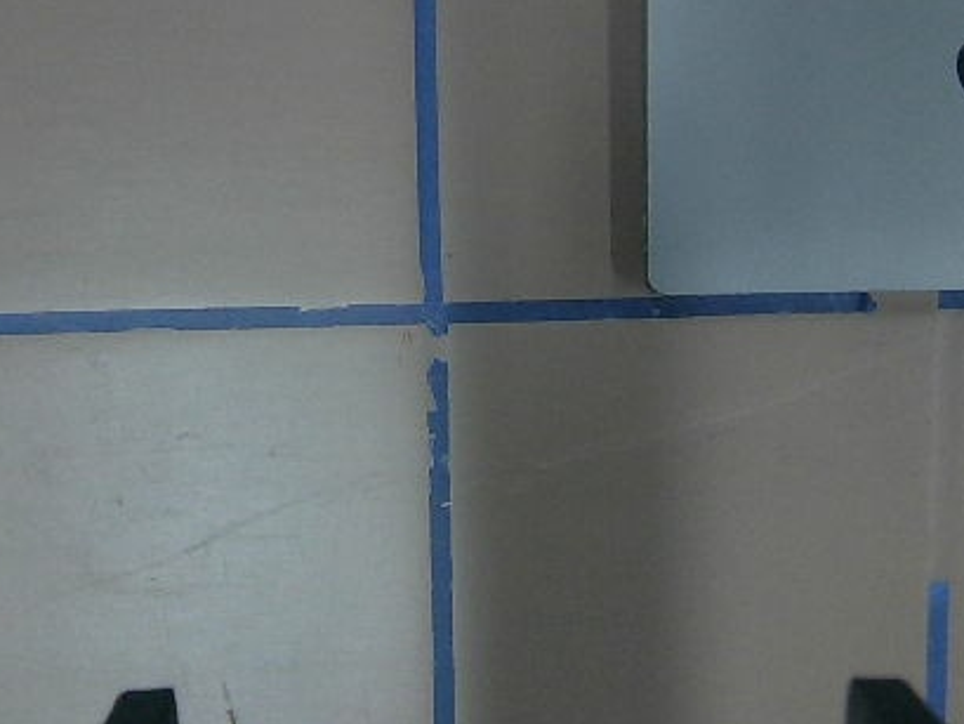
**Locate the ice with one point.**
not in the image

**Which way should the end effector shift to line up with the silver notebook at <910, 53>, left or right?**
right

